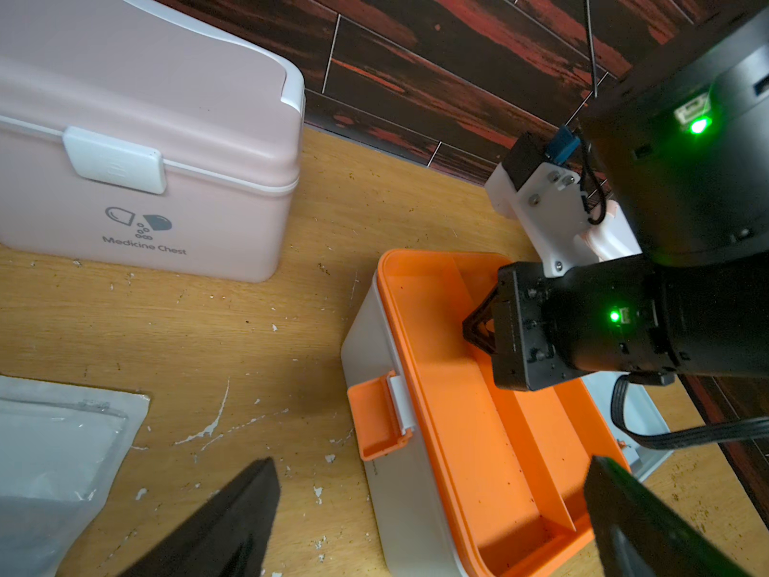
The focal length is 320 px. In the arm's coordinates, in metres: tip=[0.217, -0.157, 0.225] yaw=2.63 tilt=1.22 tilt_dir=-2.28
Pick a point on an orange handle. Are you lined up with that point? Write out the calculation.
Orange handle: at (380, 437)
Spot straight below the gripper: (288, 543)
Error right in the image ≈ 0.027 m
Error up in the image ≈ 0.045 m
Image right, in the arm's axes = (cos(yaw), sin(yaw)) = (cos(2.63), sin(2.63)) = (-0.872, 0.490)
Image up, in the arm's axes = (-sin(yaw), cos(yaw)) = (-0.490, -0.872)
Move = error right * image right + error up * image up = 0.027 * (-0.872, 0.490) + 0.045 * (-0.490, -0.872) = (-0.046, -0.026) m
Target = tip + move = (0.217, -0.157) + (-0.046, -0.026) = (0.171, -0.183) m
Length of the move = sqrt((-0.046)^2 + (-0.026)^2) = 0.053 m
Lined up (within 0.02 m)? 0.053 >= 0.02, so no
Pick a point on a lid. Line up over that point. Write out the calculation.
Lid: at (512, 445)
Spot straight below the gripper: (288, 543)
Error right in the image ≈ 0.133 m
Error up in the image ≈ 0.054 m
Image right, in the arm's axes = (cos(yaw), sin(yaw)) = (cos(2.63), sin(2.63)) = (-0.872, 0.490)
Image up, in the arm's axes = (-sin(yaw), cos(yaw)) = (-0.490, -0.872)
Move = error right * image right + error up * image up = 0.133 * (-0.872, 0.490) + 0.054 * (-0.490, -0.872) = (-0.142, 0.018) m
Target = tip + move = (0.217, -0.157) + (-0.142, 0.018) = (0.075, -0.139) m
Length of the move = sqrt((-0.142)^2 + 0.018^2) = 0.143 m
Lined up already (within 0.02 m)? 0.143 >= 0.02, so no
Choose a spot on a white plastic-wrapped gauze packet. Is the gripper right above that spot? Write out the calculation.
White plastic-wrapped gauze packet: at (73, 423)
Spot straight below the gripper: (288, 543)
Error right in the image ≈ -0.159 m
Error up in the image ≈ 0.057 m
Image right, in the arm's axes = (cos(yaw), sin(yaw)) = (cos(2.63), sin(2.63)) = (-0.872, 0.490)
Image up, in the arm's axes = (-sin(yaw), cos(yaw)) = (-0.490, -0.872)
Move = error right * image right + error up * image up = -0.159 * (-0.872, 0.490) + 0.057 * (-0.490, -0.872) = (0.111, -0.128) m
Target = tip + move = (0.217, -0.157) + (0.111, -0.128) = (0.328, -0.285) m
Length of the move = sqrt(0.111^2 + (-0.128)^2) = 0.169 m
Lined up (within 0.02 m)? 0.169 >= 0.02, so no
